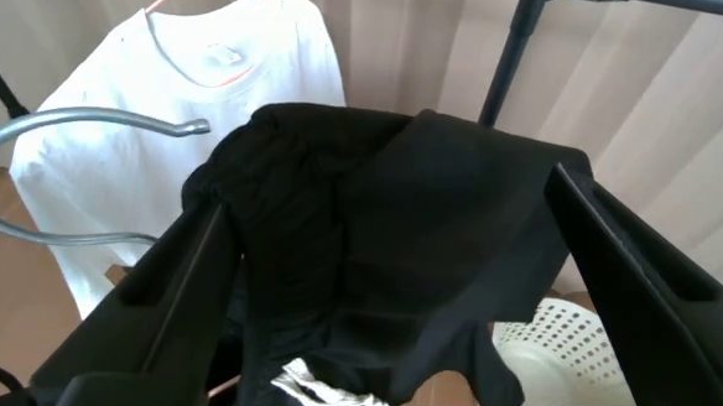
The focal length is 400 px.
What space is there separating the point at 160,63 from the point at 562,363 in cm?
133.7

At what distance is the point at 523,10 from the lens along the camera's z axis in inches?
13.52

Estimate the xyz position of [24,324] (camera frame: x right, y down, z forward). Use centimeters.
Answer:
(-103.5, 37.5, 125.6)

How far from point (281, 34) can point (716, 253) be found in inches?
51.31

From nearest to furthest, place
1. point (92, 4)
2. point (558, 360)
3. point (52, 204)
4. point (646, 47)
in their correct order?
point (52, 204) → point (646, 47) → point (92, 4) → point (558, 360)

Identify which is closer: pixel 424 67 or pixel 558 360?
pixel 424 67

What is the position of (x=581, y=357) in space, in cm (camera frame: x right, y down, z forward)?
(65.6, 45.9, 117.7)

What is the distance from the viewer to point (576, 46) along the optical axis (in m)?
0.720

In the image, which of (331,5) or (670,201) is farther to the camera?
(670,201)

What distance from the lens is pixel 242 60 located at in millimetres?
498

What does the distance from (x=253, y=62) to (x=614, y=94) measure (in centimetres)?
70.1

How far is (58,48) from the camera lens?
1027 mm

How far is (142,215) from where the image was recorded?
548mm

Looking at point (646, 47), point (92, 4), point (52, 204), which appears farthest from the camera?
point (92, 4)

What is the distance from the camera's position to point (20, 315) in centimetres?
127.4

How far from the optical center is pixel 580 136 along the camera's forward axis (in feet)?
2.879

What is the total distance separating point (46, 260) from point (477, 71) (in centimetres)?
151.5

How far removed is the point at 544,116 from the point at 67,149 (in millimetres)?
835

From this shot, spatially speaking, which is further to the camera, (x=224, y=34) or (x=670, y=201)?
(x=670, y=201)

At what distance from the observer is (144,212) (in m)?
0.546

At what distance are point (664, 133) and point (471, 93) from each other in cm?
41.9

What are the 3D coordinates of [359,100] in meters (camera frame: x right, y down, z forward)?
(-0.002, -0.239, 0.933)

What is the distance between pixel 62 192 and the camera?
44.9 centimetres
